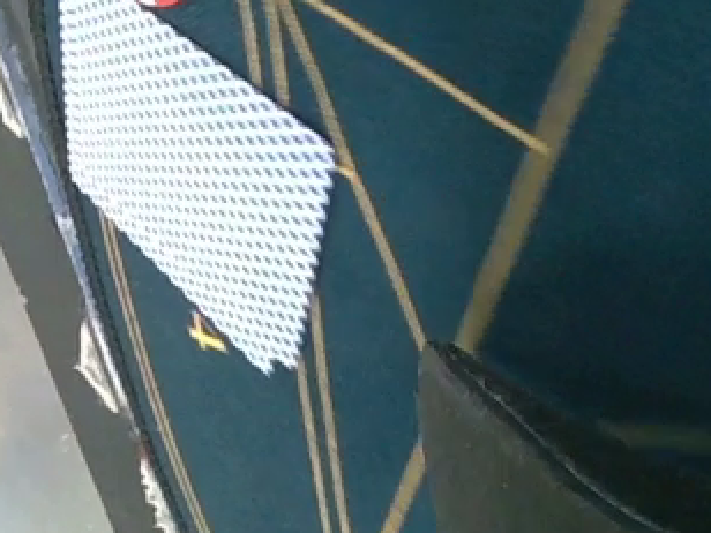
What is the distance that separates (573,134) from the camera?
0.13 metres

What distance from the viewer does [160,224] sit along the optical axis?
22.3 cm

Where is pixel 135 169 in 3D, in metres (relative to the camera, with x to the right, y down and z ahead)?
(-0.055, -0.024, 0.221)

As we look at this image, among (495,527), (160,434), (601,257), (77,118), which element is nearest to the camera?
(495,527)

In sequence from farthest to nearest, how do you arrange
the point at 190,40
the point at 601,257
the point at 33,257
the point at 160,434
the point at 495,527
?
1. the point at 33,257
2. the point at 160,434
3. the point at 190,40
4. the point at 601,257
5. the point at 495,527

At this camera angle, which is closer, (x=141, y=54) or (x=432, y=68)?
(x=432, y=68)

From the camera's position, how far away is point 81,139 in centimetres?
23.5

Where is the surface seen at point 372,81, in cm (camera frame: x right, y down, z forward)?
(0.3, -3.1, 15.1)

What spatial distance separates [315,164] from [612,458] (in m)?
0.09

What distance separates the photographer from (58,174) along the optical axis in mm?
257

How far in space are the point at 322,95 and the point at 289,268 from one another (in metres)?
0.04

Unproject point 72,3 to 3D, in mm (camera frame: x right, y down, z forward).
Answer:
(-68, -63, 209)

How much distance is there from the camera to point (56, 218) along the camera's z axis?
27.2 centimetres

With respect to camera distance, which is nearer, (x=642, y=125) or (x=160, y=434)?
(x=642, y=125)

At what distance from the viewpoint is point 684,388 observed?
0.13 metres

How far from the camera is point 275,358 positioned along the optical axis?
0.21 metres

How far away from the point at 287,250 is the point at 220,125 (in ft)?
0.10

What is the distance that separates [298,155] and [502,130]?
4.7 centimetres

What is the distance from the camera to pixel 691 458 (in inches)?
5.45

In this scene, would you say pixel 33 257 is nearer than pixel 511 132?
No

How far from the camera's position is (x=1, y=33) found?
246 millimetres

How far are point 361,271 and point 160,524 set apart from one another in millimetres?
178

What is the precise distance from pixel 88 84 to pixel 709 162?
15.3 cm
